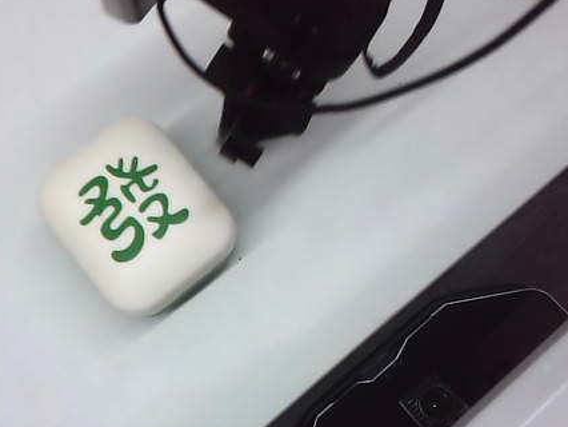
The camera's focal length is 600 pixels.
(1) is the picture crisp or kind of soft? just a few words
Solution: a bit soft and blurry
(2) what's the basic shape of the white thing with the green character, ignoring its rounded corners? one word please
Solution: rectangular
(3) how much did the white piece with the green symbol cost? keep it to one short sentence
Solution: i can't tell its price from a photo.
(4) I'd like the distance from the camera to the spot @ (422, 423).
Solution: 90.1 centimeters
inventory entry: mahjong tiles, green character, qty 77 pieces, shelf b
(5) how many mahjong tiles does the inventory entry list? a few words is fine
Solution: 77 pieces
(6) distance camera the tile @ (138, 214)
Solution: 35.0 centimeters
